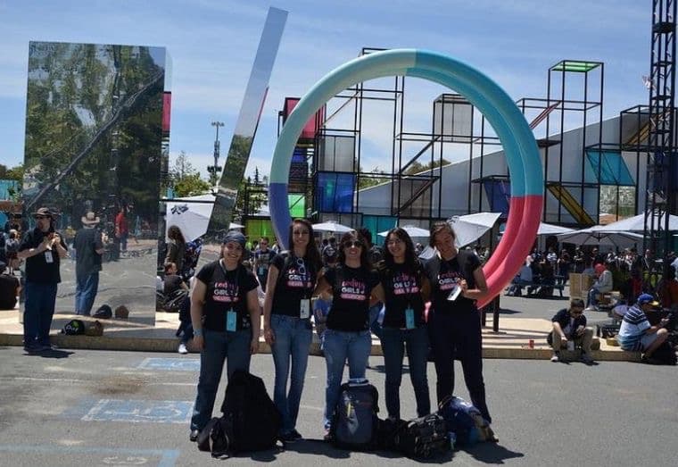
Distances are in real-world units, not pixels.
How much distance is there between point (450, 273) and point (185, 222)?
14794 mm

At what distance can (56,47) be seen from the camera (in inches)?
452

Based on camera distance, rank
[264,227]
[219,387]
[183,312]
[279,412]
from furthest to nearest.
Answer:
[264,227] → [183,312] → [219,387] → [279,412]

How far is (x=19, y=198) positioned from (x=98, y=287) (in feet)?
116

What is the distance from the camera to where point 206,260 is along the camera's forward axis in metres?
9.06

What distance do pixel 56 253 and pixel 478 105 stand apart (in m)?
6.79

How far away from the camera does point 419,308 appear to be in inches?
259

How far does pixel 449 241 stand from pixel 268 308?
1558 millimetres

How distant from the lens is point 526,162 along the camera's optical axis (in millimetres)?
12414

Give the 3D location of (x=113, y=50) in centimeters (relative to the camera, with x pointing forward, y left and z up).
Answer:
(1149, 314, 255)

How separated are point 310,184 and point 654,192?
66.6 feet

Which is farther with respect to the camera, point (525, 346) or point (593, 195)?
point (593, 195)

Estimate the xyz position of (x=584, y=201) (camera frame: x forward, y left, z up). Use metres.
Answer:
(36.16, -10.77, 1.41)

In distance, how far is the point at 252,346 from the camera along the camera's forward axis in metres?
6.32

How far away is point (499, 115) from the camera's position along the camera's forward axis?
13047 mm

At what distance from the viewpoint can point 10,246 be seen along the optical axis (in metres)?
23.3

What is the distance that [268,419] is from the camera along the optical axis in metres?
6.10

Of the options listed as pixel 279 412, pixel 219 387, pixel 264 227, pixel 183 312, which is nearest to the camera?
pixel 279 412

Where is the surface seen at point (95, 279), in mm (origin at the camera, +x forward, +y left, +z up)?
(11359, 3347, -626)

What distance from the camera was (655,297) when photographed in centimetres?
1523

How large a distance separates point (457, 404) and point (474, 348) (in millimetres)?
472

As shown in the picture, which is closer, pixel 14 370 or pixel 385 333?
pixel 385 333

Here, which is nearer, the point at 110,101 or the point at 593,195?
the point at 110,101
